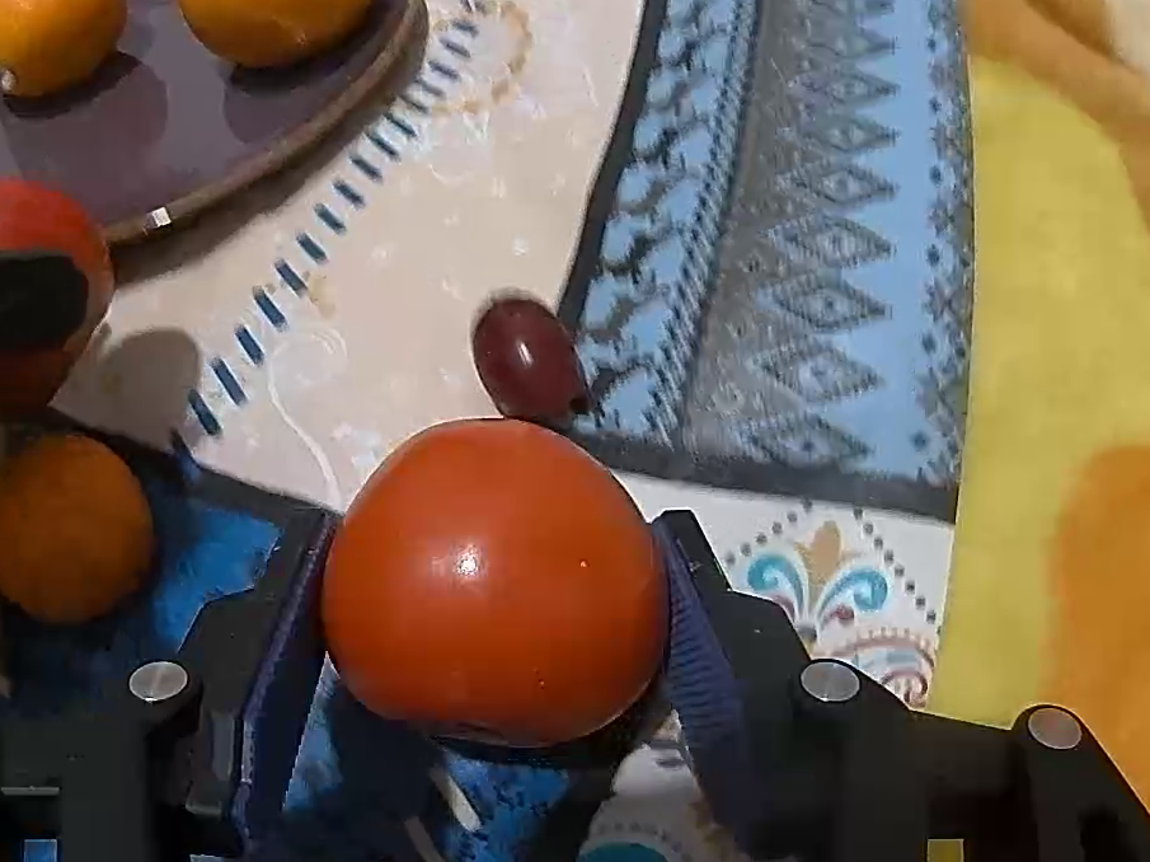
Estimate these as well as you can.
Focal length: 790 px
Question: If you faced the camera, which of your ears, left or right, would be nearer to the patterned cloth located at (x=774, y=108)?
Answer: Left

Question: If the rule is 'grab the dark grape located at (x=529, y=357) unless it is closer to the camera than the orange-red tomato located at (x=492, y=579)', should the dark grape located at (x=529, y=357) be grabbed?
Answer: Yes

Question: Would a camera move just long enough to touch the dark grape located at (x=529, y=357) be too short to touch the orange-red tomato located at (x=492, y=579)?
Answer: No

